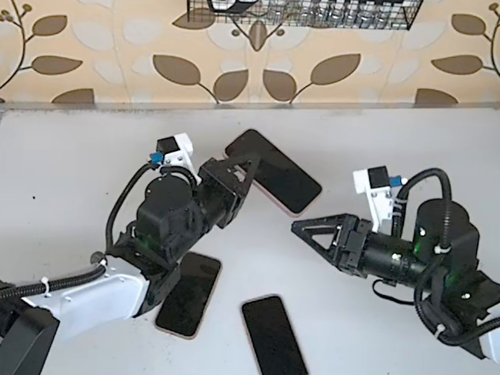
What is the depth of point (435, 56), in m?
1.17
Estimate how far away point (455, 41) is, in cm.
112.5
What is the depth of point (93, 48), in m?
1.14
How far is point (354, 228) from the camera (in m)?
0.71
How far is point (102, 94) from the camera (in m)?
1.24
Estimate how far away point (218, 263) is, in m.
0.98
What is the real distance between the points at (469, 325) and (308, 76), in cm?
70.3
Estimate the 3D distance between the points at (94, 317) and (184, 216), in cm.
16.1
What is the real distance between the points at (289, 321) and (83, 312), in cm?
44.9
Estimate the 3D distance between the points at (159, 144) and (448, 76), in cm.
70.4
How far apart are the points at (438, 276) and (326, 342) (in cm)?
30.8
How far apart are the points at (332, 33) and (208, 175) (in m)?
0.52
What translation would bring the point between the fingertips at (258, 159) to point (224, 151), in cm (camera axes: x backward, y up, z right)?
0.8, 1.1, -5.1
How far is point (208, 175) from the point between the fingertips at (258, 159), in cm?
10.9
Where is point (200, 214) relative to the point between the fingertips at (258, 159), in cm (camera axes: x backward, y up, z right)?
9.0, -7.3, -8.2
